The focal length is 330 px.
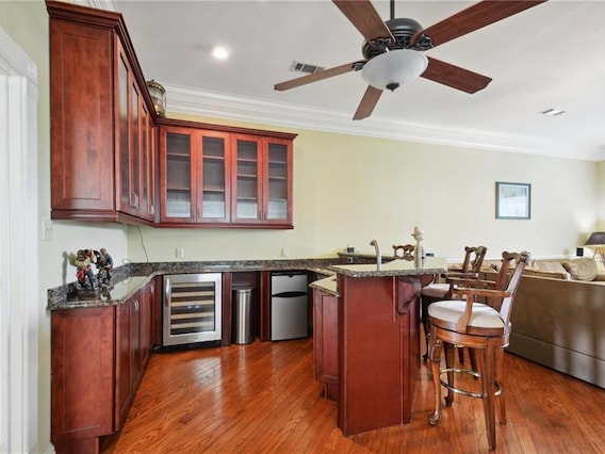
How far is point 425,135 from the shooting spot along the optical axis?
5.26 m

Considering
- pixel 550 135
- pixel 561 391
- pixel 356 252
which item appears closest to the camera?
pixel 561 391

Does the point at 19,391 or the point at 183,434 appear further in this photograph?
the point at 183,434

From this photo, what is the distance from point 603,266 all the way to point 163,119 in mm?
7771

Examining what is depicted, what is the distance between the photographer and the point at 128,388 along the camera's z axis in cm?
219

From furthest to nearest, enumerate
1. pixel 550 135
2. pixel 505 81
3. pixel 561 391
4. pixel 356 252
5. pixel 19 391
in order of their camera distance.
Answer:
pixel 550 135 → pixel 356 252 → pixel 505 81 → pixel 561 391 → pixel 19 391

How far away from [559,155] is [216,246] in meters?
6.53

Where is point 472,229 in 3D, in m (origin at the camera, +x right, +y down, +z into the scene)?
(2.89, 0.05, 5.56)

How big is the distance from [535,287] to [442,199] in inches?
93.4

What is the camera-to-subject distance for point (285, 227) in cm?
415

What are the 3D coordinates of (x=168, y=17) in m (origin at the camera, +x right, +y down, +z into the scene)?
(-1.07, -1.68, 2.63)

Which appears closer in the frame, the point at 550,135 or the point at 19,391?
the point at 19,391

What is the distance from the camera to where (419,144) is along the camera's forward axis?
207 inches

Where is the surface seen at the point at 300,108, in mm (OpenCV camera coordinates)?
(-22, -1615, 4461)

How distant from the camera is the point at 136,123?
2634mm

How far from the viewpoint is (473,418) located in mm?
2252

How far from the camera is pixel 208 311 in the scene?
146 inches

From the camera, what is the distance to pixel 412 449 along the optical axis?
1937mm

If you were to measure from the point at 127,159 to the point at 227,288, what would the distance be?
6.41ft

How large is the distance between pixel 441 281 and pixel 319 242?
1.68 meters

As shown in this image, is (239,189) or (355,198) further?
(355,198)

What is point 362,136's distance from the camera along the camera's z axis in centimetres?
492

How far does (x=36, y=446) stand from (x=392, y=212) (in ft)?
15.0
